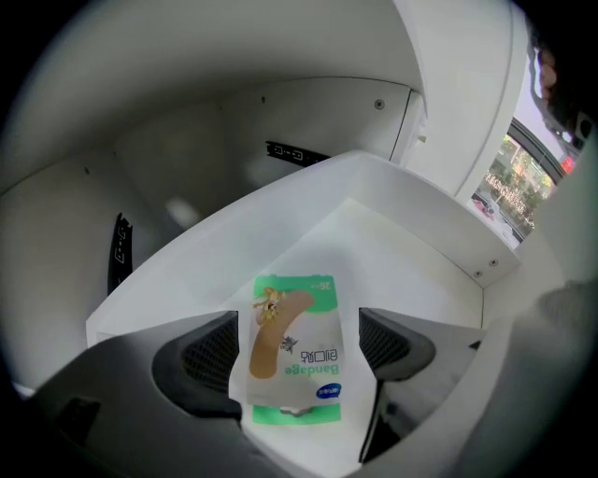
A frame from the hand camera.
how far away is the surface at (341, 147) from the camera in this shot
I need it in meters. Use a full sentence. The camera sees the surface at (341, 147) at a depth of 0.213 m.
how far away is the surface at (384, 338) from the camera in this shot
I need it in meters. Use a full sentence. The camera sees the surface at (384, 338) at a depth of 0.050 m.
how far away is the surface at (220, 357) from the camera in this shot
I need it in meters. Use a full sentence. The camera sees the surface at (220, 357) at a depth of 0.053 m.
